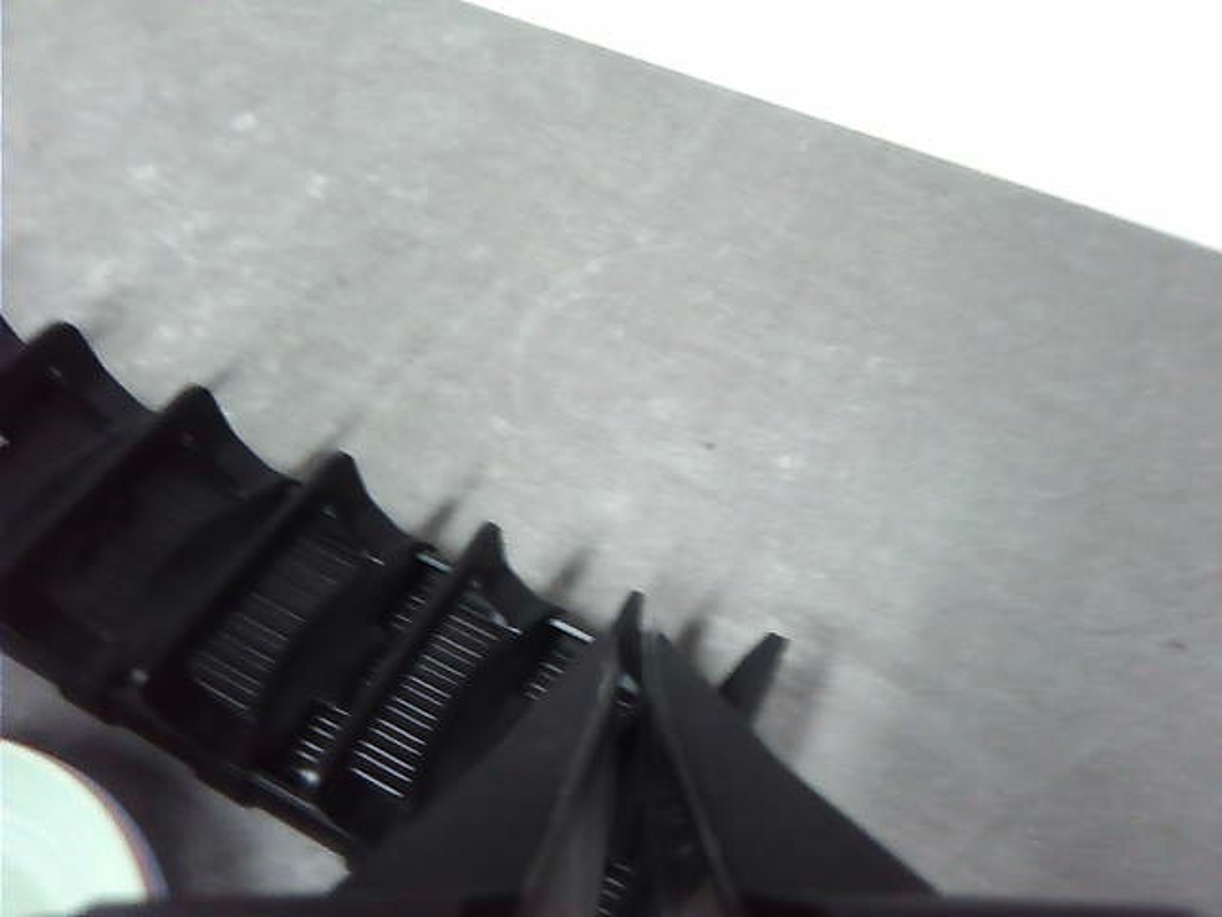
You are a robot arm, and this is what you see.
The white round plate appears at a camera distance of 0.297 metres.
